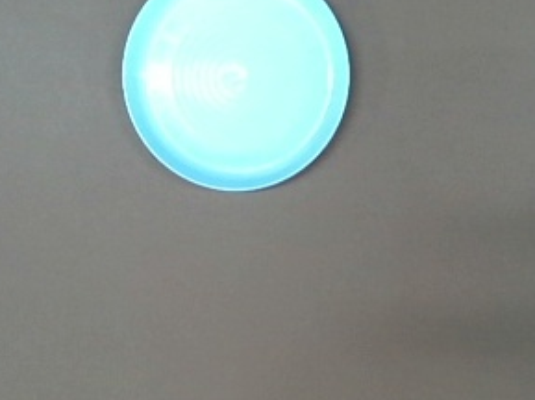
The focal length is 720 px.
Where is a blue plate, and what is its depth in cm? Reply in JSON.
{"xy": [237, 75], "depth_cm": 59.0}
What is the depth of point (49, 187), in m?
0.617
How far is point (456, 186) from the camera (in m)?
0.602
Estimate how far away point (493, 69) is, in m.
0.586
